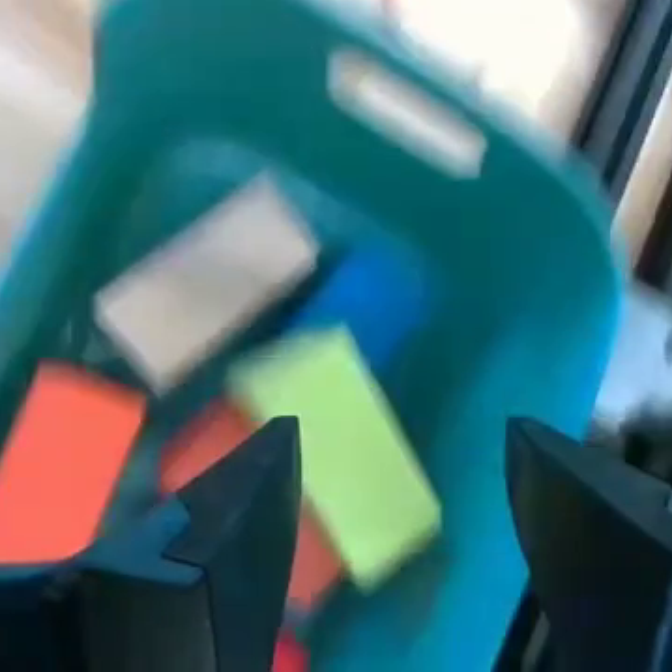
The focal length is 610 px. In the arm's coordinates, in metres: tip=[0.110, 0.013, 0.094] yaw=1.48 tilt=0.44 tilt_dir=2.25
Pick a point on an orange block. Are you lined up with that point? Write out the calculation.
Orange block: at (81, 416)
Going straight down, the gripper lands at: (308, 386)
Gap right in the picture ≈ -0.061 m
Gap up in the picture ≈ -0.006 m
Picture right, in the arm's axes = (cos(yaw), sin(yaw)) = (cos(1.48), sin(1.48)) = (0.091, 0.996)
Picture up, in the arm's axes = (-sin(yaw), cos(yaw)) = (-0.996, 0.091)
Move = gap right × picture right + gap up × picture up = -0.061 × (0.091, 0.996) + (-0.006) × (-0.996, 0.091) = (0.000, -0.061) m
Goal = tip + move = (0.110, 0.013) + (0.000, -0.061) = (0.110, -0.048) m
Length of the move = √(0.000² + (-0.061)²) = 0.061 m
Lined up (within 0.02 m)? 0.061 ≥ 0.02, so no
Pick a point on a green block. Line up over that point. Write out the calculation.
Green block: at (309, 380)
Going straight down, the gripper lands at: (308, 386)
Gap right in the picture ≈ 0.001 m
Gap up in the picture ≈ 0.001 m
Picture right, in the arm's axes = (cos(yaw), sin(yaw)) = (cos(1.48), sin(1.48)) = (0.091, 0.996)
Picture up, in the arm's axes = (-sin(yaw), cos(yaw)) = (-0.996, 0.091)
Move = gap right × picture right + gap up × picture up = 0.001 × (0.091, 0.996) + 0.001 × (-0.996, 0.091) = (-0.001, 0.001) m
Goal = tip + move = (0.110, 0.013) + (-0.001, 0.001) = (0.109, 0.014) m
Length of the move = √((-0.001)² + 0.001²) = 0.001 m
Lined up already (within 0.02 m)? 0.001 < 0.02, so yes
